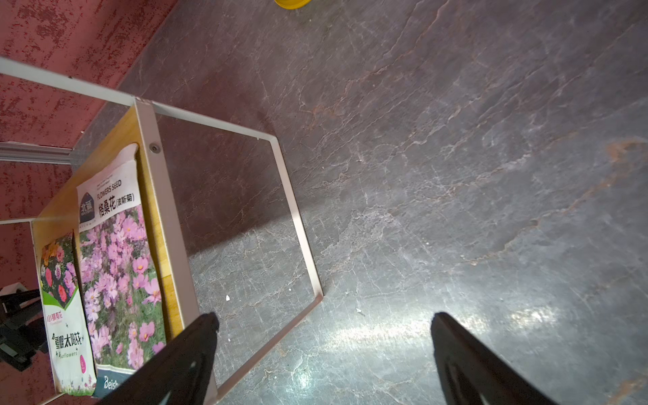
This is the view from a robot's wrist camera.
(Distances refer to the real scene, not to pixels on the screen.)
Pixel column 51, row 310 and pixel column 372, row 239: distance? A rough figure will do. Approximately 14 inches.
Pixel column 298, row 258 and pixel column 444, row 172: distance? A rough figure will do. Approximately 8 inches.
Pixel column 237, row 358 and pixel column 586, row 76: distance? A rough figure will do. Approximately 20 inches.
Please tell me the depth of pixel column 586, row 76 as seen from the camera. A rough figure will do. Approximately 7 inches.
